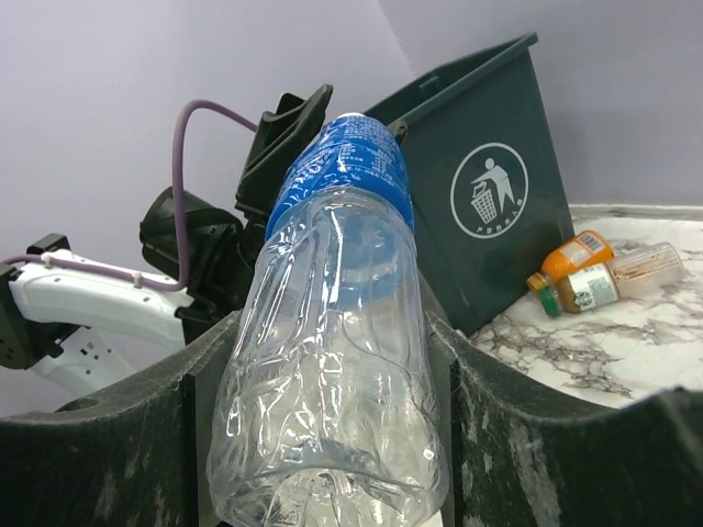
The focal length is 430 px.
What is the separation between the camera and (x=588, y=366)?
51.3 cm

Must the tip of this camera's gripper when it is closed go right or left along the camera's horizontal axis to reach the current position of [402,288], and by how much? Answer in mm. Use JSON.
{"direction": "right", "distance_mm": 20}

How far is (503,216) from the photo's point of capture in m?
0.612

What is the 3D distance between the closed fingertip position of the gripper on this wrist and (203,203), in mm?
241

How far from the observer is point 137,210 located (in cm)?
73.9

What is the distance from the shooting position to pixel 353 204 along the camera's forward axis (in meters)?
0.147

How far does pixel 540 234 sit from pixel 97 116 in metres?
0.730

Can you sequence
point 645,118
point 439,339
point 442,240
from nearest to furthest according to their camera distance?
1. point 439,339
2. point 442,240
3. point 645,118

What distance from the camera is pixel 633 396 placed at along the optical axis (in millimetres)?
453

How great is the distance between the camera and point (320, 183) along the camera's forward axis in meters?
0.162

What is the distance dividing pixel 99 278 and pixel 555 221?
0.610 meters

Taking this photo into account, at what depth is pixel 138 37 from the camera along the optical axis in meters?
0.706

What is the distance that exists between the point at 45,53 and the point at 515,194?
739 mm

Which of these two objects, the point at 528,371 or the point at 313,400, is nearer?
the point at 313,400

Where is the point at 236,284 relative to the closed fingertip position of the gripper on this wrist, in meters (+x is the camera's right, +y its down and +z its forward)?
(-0.092, -0.004, 0.206)

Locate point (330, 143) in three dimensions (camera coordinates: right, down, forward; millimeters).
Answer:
(-11, -57, 198)

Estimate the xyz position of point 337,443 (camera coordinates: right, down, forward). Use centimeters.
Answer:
(-0.3, 3.4, 8.4)

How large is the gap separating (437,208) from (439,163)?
58mm

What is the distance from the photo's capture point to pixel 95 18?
2.215 ft

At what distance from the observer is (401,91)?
772mm

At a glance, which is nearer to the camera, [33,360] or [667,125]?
[33,360]

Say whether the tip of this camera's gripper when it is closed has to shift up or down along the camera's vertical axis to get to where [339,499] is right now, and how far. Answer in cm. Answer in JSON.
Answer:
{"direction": "down", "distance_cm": 2.5}

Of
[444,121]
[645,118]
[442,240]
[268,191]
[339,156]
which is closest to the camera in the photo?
[339,156]

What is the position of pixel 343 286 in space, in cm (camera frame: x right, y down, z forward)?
(-0.3, 0.5, 11.6)

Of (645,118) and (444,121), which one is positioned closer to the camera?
(444,121)

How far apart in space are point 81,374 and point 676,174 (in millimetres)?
857

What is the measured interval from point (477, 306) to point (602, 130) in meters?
0.368
